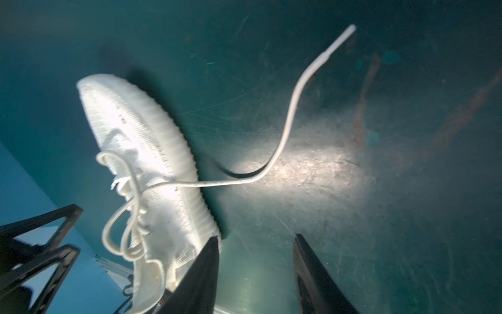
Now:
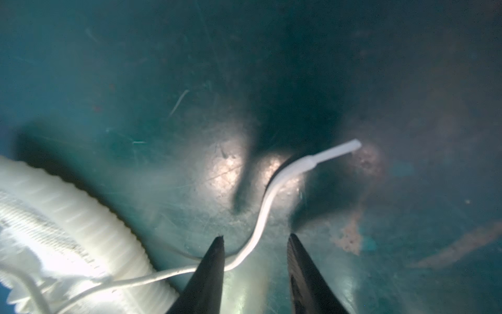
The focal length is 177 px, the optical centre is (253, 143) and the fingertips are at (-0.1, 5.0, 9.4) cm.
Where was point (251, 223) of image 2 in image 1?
[280, 128]
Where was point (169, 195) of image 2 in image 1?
[223, 109]
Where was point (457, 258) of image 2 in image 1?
[446, 142]
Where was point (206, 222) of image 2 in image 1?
[247, 133]
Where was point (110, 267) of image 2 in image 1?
[176, 169]
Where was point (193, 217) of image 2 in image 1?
[238, 129]
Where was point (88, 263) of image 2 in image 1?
[163, 162]
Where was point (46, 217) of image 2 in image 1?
[145, 120]
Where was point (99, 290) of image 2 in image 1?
[168, 184]
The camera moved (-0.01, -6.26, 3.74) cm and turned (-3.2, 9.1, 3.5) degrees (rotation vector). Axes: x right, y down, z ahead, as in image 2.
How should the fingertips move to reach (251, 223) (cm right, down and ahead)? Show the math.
Same point in image 1: (280, 128)
Lens distortion: small
With the camera's turn undone = (280, 128) rotated by (3.2, -9.1, -3.5) degrees = (251, 117)
Parallax in y = 117 - 223 = -106 px
Pixels from centre = 117 - 143 = -26 px
Depth = (focal length · move down - pixels from centre · move ahead) / parallax = (177 · (-6.26) - (-26) · 3.74) / (-106) = (-1108.02 - (-97.24)) / (-106) = -1010.78 / (-106) = 9.5 cm
Right of the camera ≈ -0.1 cm
Down from the camera ≈ 4.1 cm
From the fingertips = (right, down, depth) - fingertips = (-0.1, 4.1, 9.5) - (-0.1, 5.0, 9.4) = (0.0, -0.9, 0.1) cm
Between the fingers? maybe
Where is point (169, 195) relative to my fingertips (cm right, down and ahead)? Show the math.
Same point in image 1: (223, 109)
Lens distortion: small
With the camera's turn undone = (223, 109) rotated by (3.2, -9.1, -3.5) degrees = (190, 100)
Parallax in y = 100 - 195 = -95 px
Pixels from centre = 100 - 143 = -43 px
Depth = (focal length · move down - pixels from centre · move ahead) / parallax = (177 · (-6.26) - (-43) · 3.74) / (-95) = (-1108.02 - (-160.82)) / (-95) = -947.2 / (-95) = 10.0 cm
Right of the camera ≈ -4.8 cm
Down from the camera ≈ 2.7 cm
From the fingertips = (right, down, depth) - fingertips = (-4.8, 2.7, 10.0) - (-0.1, 5.0, 9.4) = (-4.7, -2.3, 0.6) cm
Between the fingers? no
